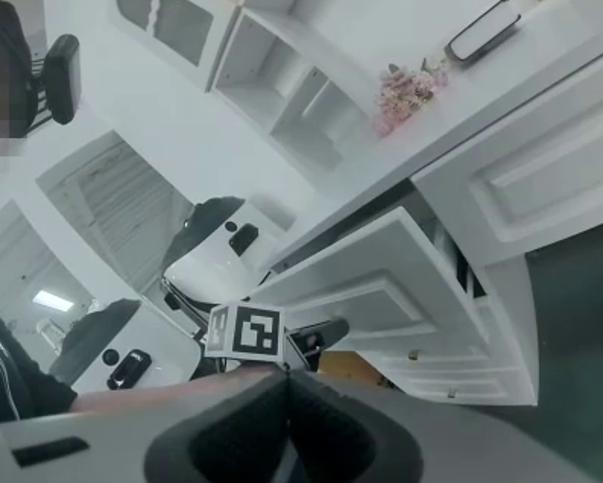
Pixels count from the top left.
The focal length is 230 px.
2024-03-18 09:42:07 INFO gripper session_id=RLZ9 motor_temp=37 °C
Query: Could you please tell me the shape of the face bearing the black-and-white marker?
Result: Roughly square.
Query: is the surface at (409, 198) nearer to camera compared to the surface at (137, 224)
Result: yes
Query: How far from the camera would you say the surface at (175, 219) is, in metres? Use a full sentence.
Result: The estimated depth of the surface at (175, 219) from the camera is 4.444 metres.
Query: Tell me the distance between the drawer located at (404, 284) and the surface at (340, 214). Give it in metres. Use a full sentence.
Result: A string stretched from the drawer located at (404, 284) to the surface at (340, 214) would measure 0.123 metres.
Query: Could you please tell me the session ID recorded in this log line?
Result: The session ID recorded in the log line is RLZ9.
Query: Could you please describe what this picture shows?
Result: A tilted wrist-camera view shows a gripper near a white cabinet with an open drawer, pink flowers on its top, and mirrors reflecting the room.
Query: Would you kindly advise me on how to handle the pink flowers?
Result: Lift them gently from the base so the petals aren't crushed or pulled off.
